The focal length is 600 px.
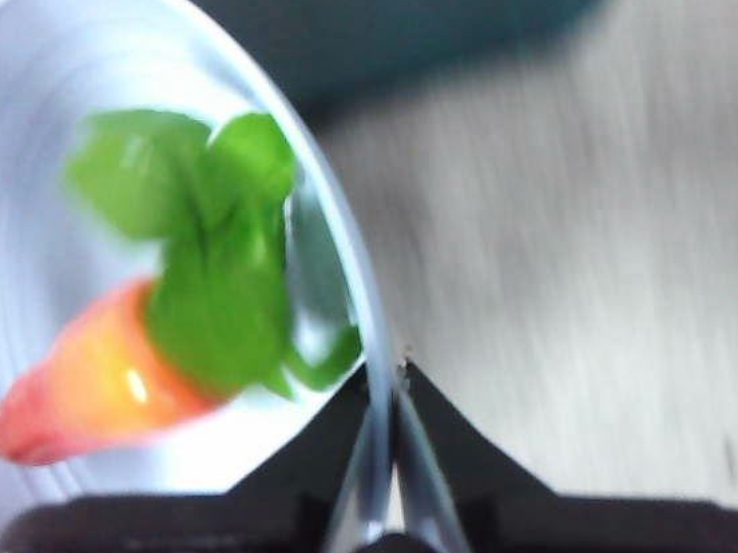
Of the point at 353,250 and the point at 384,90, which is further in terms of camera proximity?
the point at 384,90

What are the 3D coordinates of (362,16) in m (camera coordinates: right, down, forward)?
(-0.002, -0.091, 0.209)

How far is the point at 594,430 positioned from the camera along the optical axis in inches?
7.40

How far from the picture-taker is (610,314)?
183 mm

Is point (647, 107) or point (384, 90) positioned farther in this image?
point (384, 90)

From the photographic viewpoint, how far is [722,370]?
16.9cm

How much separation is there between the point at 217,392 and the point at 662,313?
127mm

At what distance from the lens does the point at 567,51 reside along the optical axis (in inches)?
7.15

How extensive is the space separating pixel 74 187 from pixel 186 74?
42 mm

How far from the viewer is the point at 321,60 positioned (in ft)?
0.717

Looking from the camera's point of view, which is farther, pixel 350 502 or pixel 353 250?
pixel 353 250

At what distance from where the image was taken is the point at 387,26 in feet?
0.672

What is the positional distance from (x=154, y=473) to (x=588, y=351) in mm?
145

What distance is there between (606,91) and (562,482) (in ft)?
0.404

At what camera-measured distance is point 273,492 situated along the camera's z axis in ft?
0.264

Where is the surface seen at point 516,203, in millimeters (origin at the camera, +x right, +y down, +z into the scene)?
(48, -24, 194)

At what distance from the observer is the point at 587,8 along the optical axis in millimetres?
173

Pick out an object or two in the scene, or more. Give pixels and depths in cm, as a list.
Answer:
- carrot (96,390): 15.9 cm
